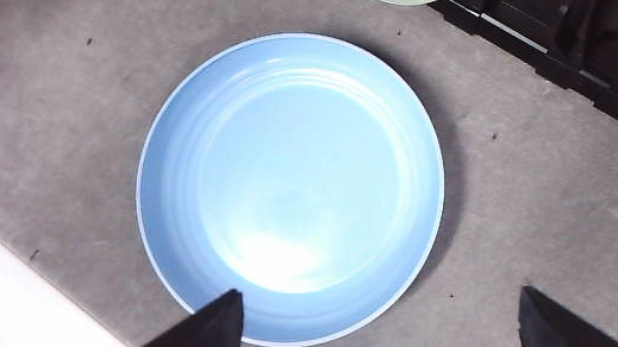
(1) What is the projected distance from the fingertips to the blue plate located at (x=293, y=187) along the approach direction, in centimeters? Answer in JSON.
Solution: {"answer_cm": 23.1}
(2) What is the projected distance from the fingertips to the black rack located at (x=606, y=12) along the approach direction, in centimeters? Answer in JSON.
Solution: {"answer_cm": 24.4}
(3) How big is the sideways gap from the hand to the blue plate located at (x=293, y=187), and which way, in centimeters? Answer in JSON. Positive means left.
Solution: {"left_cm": 5.8}
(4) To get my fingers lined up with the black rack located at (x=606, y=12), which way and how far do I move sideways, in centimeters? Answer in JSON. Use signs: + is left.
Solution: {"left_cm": -14.1}
